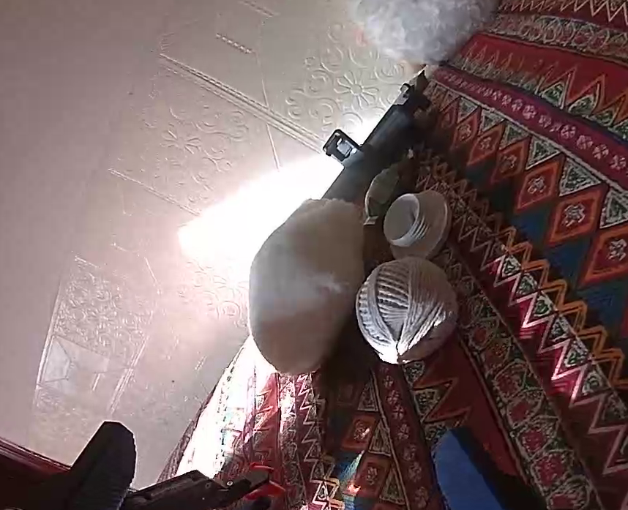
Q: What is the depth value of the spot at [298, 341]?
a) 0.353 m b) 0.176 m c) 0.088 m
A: a
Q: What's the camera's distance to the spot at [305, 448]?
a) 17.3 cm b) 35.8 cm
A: b
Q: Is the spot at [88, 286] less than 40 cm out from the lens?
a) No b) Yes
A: a
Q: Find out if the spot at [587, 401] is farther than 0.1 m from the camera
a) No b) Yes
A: b
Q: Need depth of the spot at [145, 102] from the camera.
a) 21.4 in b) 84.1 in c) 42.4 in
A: a
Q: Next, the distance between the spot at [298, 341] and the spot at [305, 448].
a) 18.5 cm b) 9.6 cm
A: b
